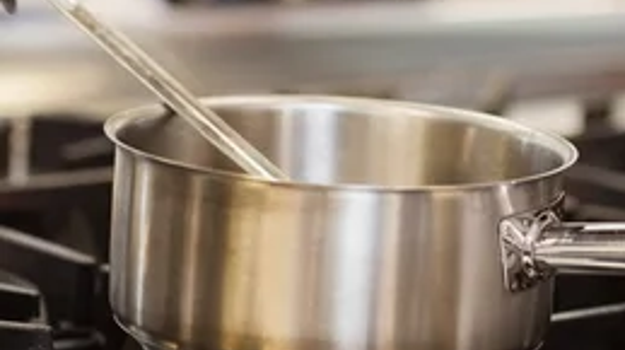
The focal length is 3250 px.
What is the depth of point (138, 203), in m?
1.221
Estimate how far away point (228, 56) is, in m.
1.863
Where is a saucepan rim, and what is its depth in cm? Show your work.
Location: (360, 107)
Endpoints: (104, 131), (577, 155)
Size in pixels = √((577 - 104)² + (155 - 131)²) = 474 px
Real size ≈ 18.5 cm
Depth = focal length × real size / size in pixels = 3250 × 18.5 / 474 = 126.8 cm
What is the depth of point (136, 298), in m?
1.224
